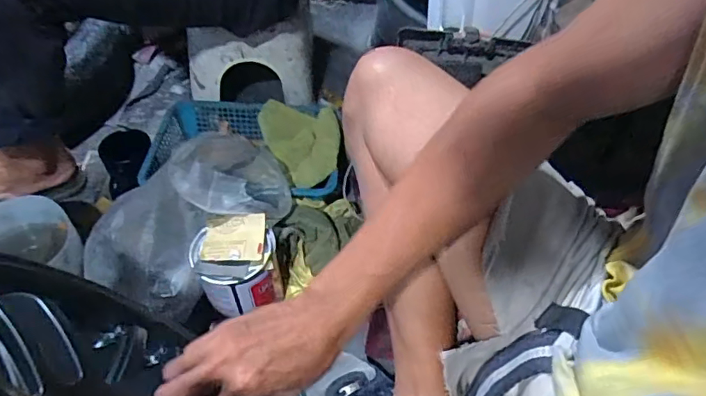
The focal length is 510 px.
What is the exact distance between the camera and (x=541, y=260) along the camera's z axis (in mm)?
433

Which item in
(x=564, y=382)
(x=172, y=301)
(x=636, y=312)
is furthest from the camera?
(x=172, y=301)

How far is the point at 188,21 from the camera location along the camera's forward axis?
74.1cm

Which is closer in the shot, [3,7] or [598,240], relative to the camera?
[598,240]

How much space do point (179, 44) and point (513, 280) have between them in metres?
0.894

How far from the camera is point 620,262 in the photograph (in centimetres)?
37.8

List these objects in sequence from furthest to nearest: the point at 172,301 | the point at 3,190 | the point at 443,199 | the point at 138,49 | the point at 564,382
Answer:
the point at 138,49, the point at 3,190, the point at 172,301, the point at 443,199, the point at 564,382

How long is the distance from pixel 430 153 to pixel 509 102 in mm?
69

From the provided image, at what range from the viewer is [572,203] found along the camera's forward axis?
45.2 centimetres

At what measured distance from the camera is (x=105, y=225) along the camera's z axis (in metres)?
0.673

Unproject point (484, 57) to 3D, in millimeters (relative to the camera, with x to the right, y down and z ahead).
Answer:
(162, -173, 628)

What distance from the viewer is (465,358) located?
478 millimetres

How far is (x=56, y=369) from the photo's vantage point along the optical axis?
378 mm

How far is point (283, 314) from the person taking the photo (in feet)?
1.346

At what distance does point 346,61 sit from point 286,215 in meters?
0.509

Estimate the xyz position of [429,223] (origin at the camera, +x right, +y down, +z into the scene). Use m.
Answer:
(0.058, 0.019, 0.388)

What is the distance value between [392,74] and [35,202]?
56.9cm

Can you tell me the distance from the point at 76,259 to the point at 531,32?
66.0 cm

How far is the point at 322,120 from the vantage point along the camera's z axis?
2.875 ft

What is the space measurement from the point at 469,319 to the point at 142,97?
79.8 centimetres

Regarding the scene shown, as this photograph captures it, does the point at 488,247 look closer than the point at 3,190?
Yes

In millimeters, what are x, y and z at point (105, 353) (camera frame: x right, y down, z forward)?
(-234, 148, 489)

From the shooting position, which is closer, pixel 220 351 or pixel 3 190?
pixel 220 351
